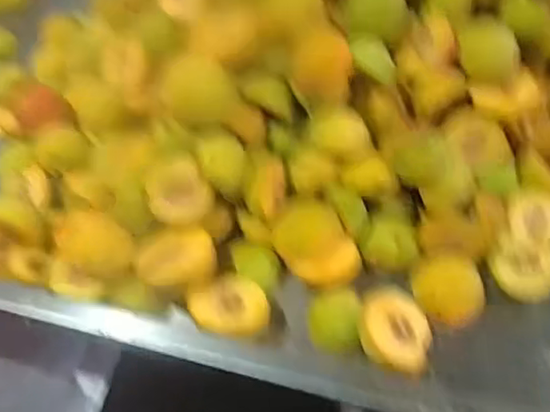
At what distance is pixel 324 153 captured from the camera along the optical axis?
586mm

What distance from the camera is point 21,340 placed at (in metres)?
0.744

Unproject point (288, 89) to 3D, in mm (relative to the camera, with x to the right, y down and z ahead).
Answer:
(13, -116, 599)

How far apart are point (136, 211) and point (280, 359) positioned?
19.0 cm

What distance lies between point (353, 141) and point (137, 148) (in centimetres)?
21.2

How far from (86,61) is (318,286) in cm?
37.0

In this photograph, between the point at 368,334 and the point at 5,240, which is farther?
the point at 5,240

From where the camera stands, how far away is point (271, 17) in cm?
57.1

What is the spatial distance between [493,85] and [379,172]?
0.143 metres

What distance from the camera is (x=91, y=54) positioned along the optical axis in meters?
0.676

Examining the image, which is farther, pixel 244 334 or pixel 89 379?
pixel 89 379

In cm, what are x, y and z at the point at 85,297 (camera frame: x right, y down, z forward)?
(-17.7, 8.6, 56.0)

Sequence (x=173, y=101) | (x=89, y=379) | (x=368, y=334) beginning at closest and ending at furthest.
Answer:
(x=368, y=334)
(x=173, y=101)
(x=89, y=379)

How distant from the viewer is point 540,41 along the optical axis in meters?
0.615

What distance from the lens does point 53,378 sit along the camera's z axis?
2.355ft

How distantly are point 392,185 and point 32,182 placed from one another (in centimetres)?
38.4

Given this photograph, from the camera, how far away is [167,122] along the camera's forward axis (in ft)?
1.893

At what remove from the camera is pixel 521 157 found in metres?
0.634

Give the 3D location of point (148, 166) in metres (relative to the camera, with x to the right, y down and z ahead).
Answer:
(-0.119, -0.037, 0.566)

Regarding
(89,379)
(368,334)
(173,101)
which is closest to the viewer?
(368,334)

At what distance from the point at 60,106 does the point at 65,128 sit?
2.8 cm

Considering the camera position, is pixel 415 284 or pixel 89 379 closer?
pixel 415 284

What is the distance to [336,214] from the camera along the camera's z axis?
591 millimetres
